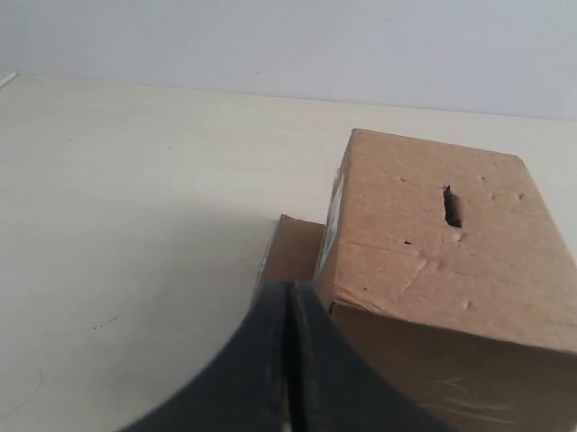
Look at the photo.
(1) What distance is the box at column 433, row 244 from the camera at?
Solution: around 25.0 centimetres
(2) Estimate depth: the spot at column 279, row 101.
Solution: around 65.9 centimetres
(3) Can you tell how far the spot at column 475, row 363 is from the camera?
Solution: around 21.0 centimetres
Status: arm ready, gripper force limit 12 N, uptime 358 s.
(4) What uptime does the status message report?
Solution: 358 s
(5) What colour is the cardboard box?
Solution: The cardboard box is brown.
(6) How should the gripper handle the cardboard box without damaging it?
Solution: Grip it gently and avoid squeezing hard, since cardboard can crush or dent.
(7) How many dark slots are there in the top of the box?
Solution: Just one.
